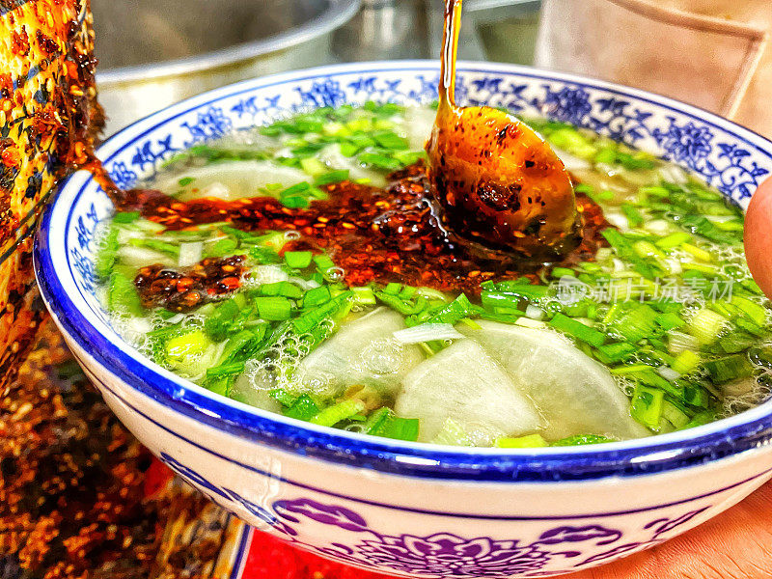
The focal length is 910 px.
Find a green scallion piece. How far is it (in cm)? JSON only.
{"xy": [582, 440], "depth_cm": 20.1}
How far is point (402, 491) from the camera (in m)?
0.171
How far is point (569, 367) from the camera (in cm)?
22.7
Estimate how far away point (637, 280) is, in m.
0.264
